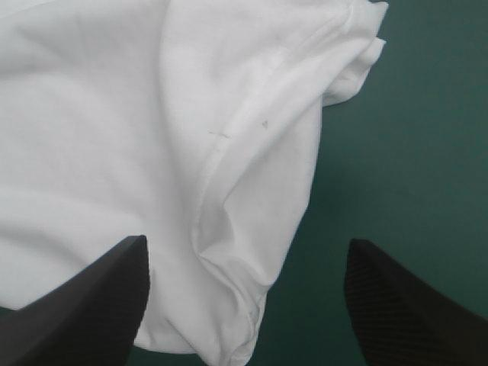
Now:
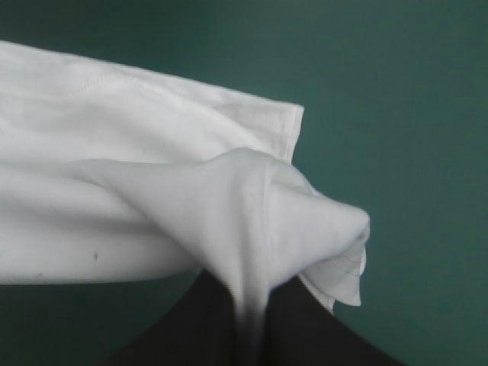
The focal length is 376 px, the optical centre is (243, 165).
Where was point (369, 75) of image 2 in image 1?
out of view
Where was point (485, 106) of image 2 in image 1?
out of view
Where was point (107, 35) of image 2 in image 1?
out of view
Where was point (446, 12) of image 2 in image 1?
out of view
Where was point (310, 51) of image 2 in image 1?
out of view
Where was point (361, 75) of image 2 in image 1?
out of view
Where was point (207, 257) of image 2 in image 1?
moved
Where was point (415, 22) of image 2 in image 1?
out of view
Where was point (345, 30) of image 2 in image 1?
out of view
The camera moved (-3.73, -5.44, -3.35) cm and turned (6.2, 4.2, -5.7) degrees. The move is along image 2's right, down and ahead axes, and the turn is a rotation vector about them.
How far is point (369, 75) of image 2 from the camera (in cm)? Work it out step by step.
In image 1: out of view, so can't triangulate
Depth ≈ 25.8 cm
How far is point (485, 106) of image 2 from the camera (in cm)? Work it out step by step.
In image 1: out of view, so can't triangulate
Depth ≈ 25.4 cm
